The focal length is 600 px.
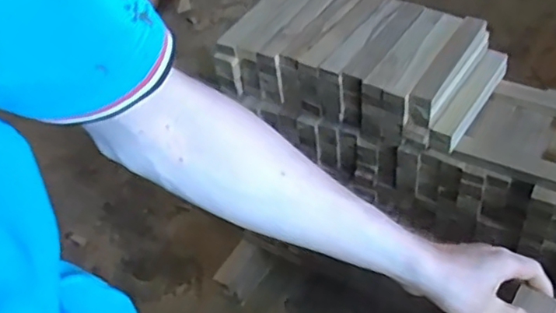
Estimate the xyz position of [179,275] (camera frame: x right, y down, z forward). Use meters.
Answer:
(-0.254, 0.313, 1.632)

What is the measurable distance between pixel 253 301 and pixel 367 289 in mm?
312

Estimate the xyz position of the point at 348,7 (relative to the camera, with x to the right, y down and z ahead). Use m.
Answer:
(0.134, -0.278, 1.111)

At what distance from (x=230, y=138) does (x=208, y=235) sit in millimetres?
1394

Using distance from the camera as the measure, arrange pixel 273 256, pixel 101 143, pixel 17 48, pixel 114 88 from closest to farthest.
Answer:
pixel 17 48, pixel 114 88, pixel 101 143, pixel 273 256

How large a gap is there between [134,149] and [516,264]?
0.331 m

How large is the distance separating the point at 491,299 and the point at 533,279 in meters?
0.073

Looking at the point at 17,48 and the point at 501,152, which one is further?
the point at 501,152

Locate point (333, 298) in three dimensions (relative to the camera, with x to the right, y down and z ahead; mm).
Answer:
(139, 350, 1469)

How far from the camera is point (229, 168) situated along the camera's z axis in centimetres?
42.6

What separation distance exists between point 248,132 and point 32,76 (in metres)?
0.155

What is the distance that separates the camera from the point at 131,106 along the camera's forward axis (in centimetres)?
36.1

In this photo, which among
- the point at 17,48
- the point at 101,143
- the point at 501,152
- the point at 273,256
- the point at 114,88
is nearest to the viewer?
the point at 17,48

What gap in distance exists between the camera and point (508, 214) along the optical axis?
973 mm

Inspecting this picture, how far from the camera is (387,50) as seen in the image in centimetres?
99.6

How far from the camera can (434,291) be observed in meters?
0.483

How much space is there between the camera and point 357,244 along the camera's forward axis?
465mm

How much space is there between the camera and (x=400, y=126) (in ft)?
3.169

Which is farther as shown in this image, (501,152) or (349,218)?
(501,152)

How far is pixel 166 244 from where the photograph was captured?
1796mm

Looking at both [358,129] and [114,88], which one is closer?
[114,88]

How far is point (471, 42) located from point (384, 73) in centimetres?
17.5

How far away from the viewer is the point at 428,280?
47.7 cm
